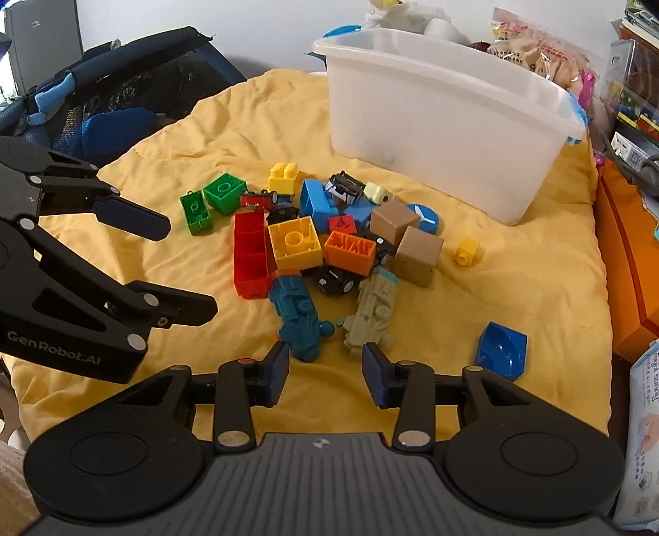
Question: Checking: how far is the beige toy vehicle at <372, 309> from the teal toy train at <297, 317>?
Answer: About 4.7 cm

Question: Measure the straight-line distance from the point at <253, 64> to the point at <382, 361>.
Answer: About 109.8 cm

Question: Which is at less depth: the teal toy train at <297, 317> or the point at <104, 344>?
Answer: The point at <104, 344>

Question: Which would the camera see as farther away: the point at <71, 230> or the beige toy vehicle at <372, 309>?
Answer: The point at <71, 230>

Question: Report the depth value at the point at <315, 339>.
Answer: About 17.7 cm

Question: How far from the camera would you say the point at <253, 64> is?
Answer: About 85.0 cm

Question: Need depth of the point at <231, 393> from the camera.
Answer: About 7.7 cm

